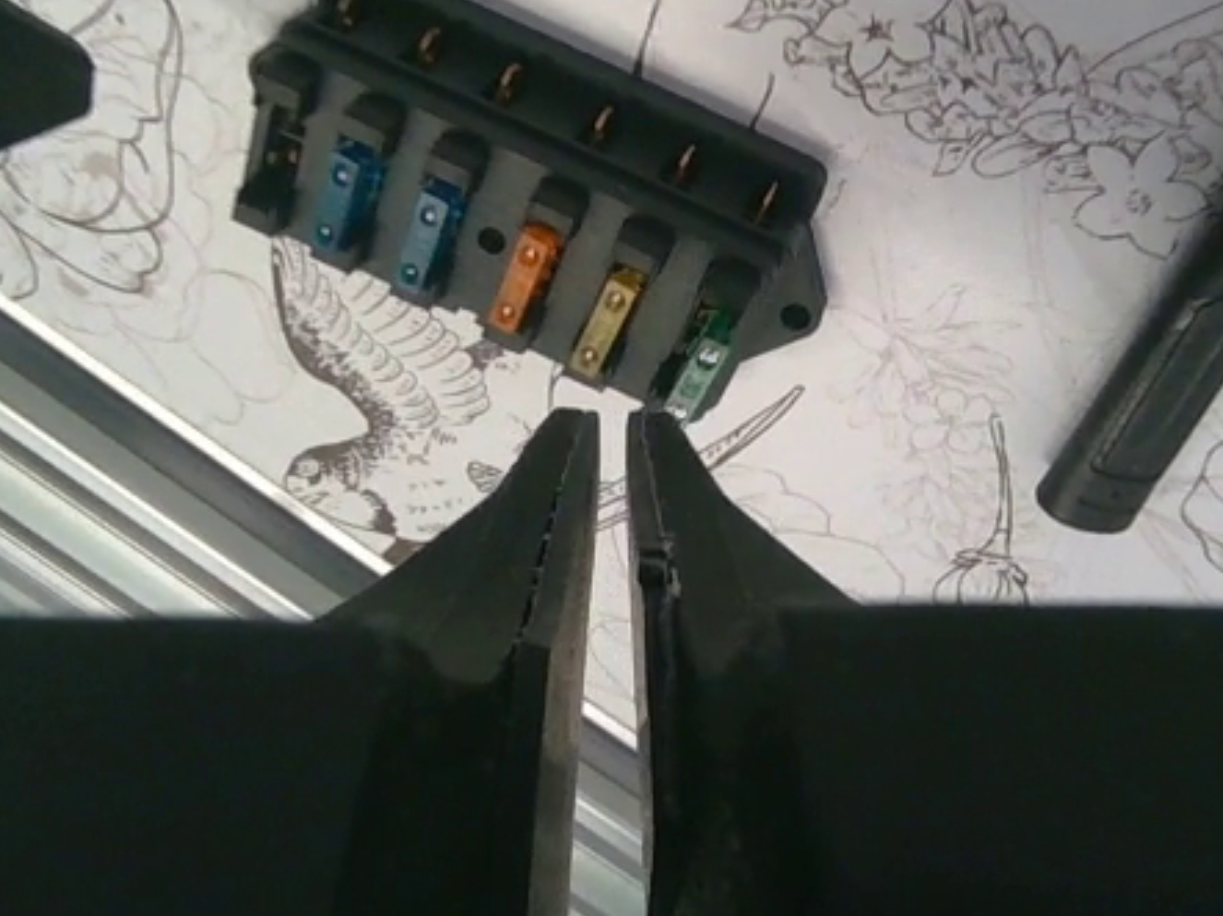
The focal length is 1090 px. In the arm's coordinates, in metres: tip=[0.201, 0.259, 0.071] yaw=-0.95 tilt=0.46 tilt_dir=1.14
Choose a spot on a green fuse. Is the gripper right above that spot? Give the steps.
Green fuse: at (712, 330)
Spot straight below the gripper: (640, 321)
Offset right in the picture ≈ 0.013 m
Offset up in the picture ≈ 0.001 m
Picture right, in the arm's axes = (cos(yaw), sin(yaw)) = (cos(-0.95), sin(-0.95)) = (0.582, -0.813)
Picture up, in the arm's axes = (-sin(yaw), cos(yaw)) = (0.813, 0.582)
Move = offset right × picture right + offset up × picture up = 0.013 × (0.582, -0.813) + 0.001 × (0.813, 0.582) = (0.008, -0.010) m
New position = tip + move = (0.201, 0.259) + (0.008, -0.010) = (0.209, 0.249) m
Distance to move = √(0.008² + (-0.010)²) = 0.013 m
Lined up (within 0.02 m)? 0.013 < 0.02, so yes
